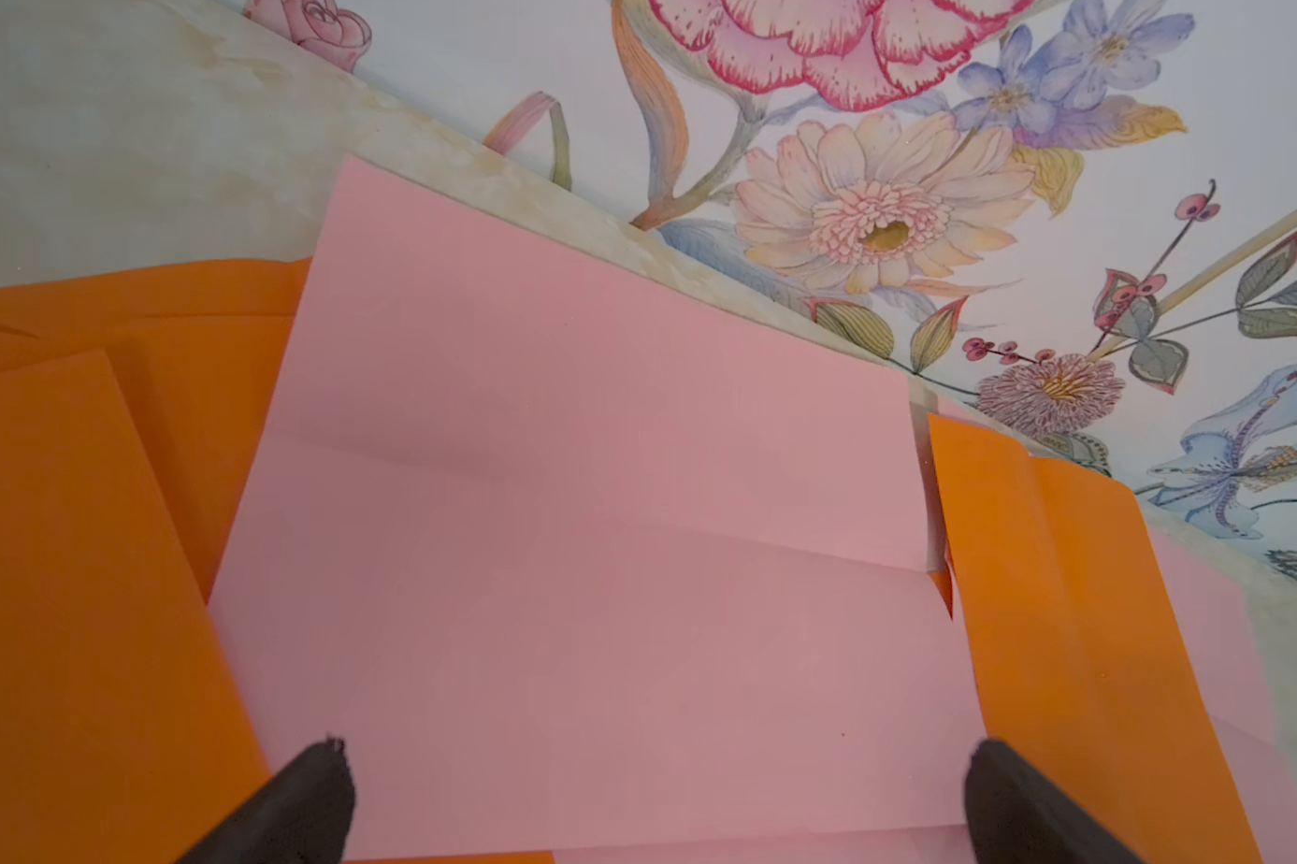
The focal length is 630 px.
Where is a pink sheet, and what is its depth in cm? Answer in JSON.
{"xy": [571, 572], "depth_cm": 22.3}
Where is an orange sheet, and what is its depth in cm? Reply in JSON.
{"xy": [1052, 553], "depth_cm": 35.7}
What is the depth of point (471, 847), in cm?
17.2
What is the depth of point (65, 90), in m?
0.21
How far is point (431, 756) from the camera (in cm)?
17.4
